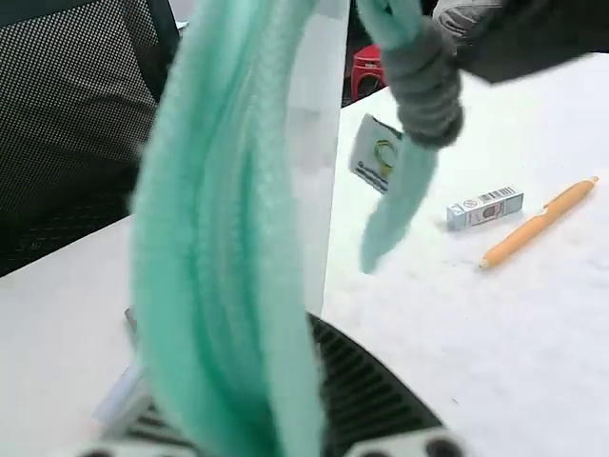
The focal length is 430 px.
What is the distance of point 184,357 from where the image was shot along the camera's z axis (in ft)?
0.390

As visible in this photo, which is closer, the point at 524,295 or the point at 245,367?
the point at 245,367

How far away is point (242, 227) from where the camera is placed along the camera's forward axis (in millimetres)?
121

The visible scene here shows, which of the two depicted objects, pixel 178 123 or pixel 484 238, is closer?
pixel 178 123

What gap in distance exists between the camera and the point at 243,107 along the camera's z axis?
0.122 meters

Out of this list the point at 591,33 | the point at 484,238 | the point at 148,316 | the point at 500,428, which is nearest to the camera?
the point at 591,33

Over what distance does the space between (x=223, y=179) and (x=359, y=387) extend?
76 millimetres

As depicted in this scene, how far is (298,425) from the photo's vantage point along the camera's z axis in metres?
0.120

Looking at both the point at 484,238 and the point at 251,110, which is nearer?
the point at 251,110

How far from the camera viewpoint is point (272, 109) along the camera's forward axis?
12.1 cm

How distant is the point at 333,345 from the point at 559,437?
17.4 cm

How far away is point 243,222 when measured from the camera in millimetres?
121

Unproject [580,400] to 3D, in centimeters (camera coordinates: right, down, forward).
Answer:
(16.8, 10.4, 25.4)

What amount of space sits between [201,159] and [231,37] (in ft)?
0.114

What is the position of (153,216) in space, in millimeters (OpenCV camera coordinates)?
(-38, -2, 114)

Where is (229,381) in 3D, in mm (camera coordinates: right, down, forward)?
(-19, 45, 125)

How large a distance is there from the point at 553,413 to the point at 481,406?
0.129 ft

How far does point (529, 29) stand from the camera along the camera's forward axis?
7.9 centimetres

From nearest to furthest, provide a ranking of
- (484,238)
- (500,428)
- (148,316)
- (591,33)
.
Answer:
(591,33), (148,316), (500,428), (484,238)

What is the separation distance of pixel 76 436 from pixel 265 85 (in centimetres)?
28.0

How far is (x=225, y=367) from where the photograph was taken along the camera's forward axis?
0.125 metres

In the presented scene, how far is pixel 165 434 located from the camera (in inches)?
4.69
